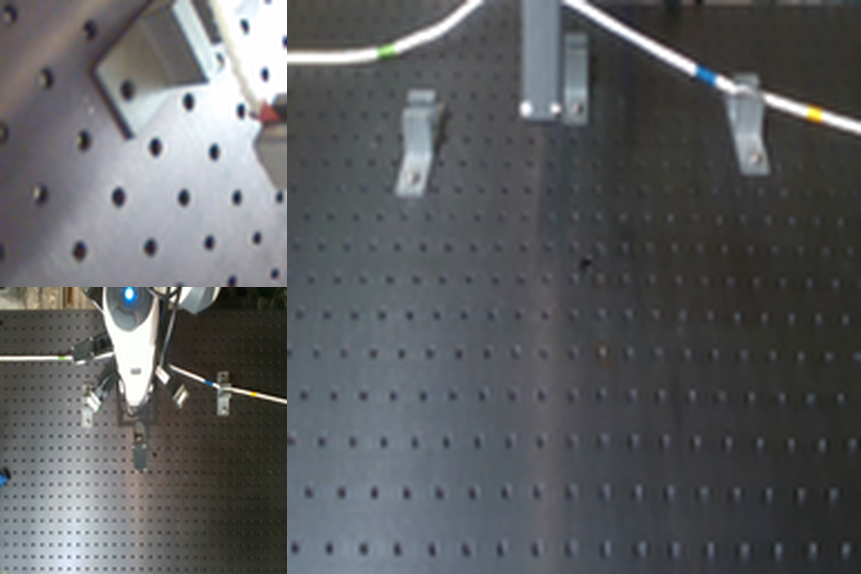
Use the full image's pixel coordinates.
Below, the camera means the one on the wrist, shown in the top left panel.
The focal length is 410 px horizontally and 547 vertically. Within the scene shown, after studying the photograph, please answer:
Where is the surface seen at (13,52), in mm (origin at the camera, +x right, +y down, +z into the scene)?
(-51, -26, 153)

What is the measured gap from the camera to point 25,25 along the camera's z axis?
0.507 ft

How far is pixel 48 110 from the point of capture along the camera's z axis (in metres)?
0.161

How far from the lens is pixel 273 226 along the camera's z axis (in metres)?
0.229

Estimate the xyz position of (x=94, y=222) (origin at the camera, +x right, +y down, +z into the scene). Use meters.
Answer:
(-0.021, 0.025, 0.172)

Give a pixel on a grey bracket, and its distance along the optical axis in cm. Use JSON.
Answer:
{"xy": [160, 52], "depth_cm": 17.8}

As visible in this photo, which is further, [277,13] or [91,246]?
[277,13]

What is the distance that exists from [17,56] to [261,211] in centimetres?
14.6

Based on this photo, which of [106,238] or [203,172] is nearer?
[106,238]

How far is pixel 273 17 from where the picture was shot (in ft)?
0.736

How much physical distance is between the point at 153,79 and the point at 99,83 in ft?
0.082

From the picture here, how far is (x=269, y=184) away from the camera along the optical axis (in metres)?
0.226

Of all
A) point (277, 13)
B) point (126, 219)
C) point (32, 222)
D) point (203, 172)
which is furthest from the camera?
point (277, 13)

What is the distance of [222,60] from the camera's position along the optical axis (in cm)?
20.4

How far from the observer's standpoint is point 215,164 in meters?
0.205

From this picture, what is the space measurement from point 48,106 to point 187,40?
59mm

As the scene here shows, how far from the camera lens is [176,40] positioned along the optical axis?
16.6 cm

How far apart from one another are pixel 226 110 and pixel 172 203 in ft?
0.157
